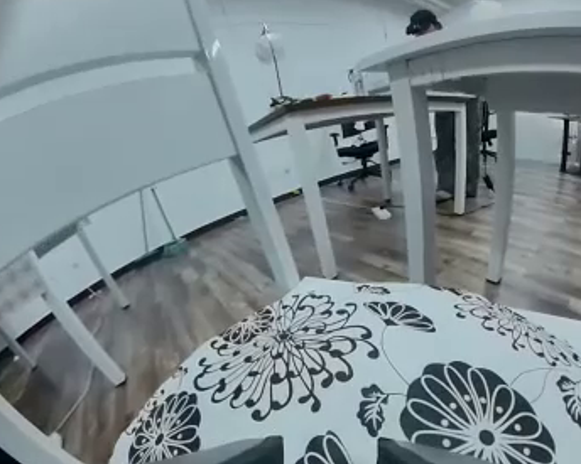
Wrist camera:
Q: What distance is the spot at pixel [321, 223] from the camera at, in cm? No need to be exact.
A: 112cm
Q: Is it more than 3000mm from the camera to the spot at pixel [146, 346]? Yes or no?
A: no
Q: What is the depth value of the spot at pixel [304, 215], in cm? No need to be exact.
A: 243cm
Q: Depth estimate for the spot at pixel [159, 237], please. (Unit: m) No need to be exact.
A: 2.68m
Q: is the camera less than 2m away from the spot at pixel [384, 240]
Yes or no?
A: yes
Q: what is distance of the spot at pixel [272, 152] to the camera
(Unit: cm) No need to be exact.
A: 318cm
